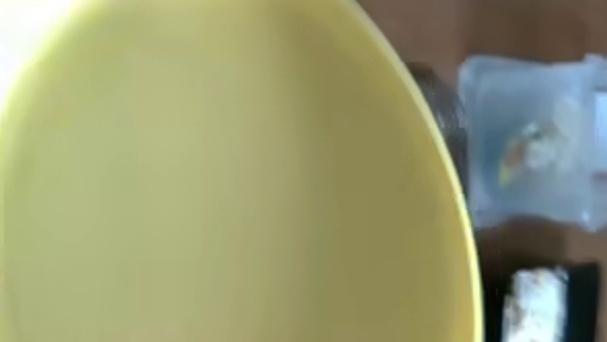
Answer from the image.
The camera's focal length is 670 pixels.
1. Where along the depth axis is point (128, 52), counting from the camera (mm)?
Its depth is about 211 mm.
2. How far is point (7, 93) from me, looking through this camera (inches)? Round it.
9 in from the camera.
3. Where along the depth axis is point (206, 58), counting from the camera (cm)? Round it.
Around 20 cm.
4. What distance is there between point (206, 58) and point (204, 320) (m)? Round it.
I get 0.08 m.
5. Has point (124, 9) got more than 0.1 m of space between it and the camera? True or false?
true
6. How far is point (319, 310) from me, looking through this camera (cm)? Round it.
19 cm.
